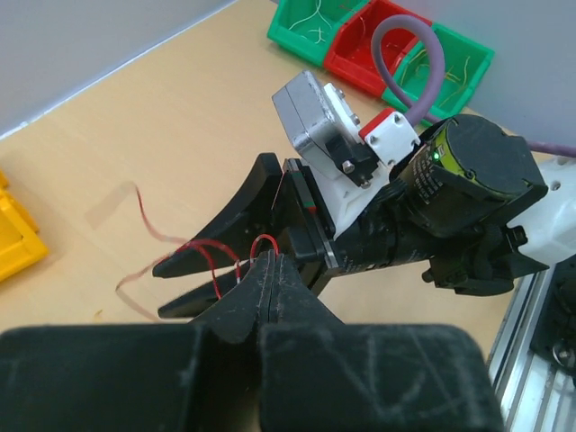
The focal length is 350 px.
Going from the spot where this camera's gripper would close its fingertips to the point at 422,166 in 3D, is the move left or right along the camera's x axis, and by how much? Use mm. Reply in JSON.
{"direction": "right", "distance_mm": 79}

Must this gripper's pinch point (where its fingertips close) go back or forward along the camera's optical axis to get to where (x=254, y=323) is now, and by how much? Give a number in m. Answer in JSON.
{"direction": "back", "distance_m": 0.073}

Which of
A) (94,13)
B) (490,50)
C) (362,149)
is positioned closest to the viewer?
(362,149)

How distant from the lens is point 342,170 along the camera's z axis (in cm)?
16.4

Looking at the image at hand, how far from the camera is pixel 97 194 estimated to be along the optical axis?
1.550ft

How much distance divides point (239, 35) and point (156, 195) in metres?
0.384

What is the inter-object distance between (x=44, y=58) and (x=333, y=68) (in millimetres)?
440

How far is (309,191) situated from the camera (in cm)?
20.4

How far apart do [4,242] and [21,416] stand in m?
0.512

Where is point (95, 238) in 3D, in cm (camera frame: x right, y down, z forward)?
(-24.6, 2.1, 44.2)

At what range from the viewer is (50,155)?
494 millimetres

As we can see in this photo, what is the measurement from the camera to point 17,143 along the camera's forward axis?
49.7 cm

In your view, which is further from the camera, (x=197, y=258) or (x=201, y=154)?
(x=201, y=154)

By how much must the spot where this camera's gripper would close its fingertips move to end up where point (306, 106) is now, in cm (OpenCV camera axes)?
(1.3, -6.8, 1.0)

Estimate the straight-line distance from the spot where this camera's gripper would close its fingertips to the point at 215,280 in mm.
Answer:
82

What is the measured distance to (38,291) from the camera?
40.3 cm

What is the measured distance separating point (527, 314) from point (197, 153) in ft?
1.657

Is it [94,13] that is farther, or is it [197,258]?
[94,13]

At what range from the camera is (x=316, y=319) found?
79 mm

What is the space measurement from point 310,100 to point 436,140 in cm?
7.6

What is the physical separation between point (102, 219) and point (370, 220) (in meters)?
0.378

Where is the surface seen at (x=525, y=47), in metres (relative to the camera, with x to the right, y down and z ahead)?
(0.390, -0.289, 0.580)

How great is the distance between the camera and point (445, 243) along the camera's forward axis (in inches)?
9.94

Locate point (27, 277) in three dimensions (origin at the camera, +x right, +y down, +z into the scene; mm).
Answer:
(-309, 66, 409)

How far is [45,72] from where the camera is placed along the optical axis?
50.3 cm

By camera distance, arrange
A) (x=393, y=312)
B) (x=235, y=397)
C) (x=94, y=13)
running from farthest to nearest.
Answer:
(x=94, y=13) → (x=393, y=312) → (x=235, y=397)

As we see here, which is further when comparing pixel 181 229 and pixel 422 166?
pixel 181 229
